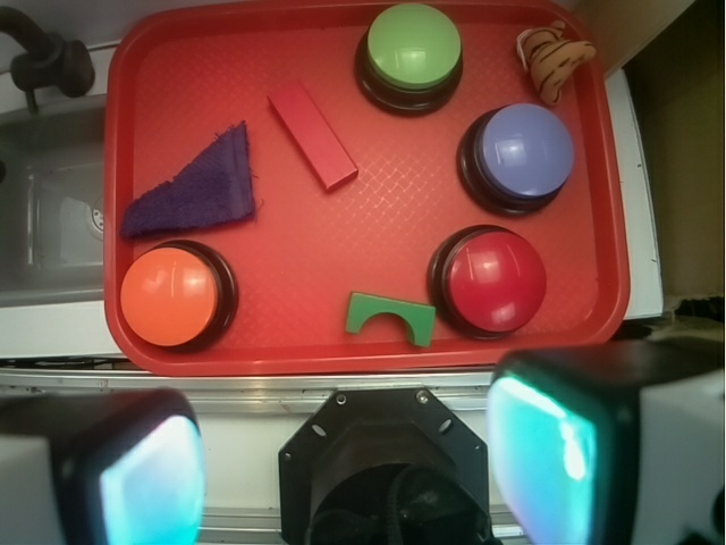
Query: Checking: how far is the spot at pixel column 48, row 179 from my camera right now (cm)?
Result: Around 30.3 cm
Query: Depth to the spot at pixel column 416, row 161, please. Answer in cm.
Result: Around 29.9 cm
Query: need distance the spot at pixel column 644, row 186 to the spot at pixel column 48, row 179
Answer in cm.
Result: Around 50.9 cm
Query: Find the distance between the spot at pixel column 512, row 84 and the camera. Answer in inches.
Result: Around 12.0 in
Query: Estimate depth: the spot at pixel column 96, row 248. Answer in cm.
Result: Around 29.8 cm
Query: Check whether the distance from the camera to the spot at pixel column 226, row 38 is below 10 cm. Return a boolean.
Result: False
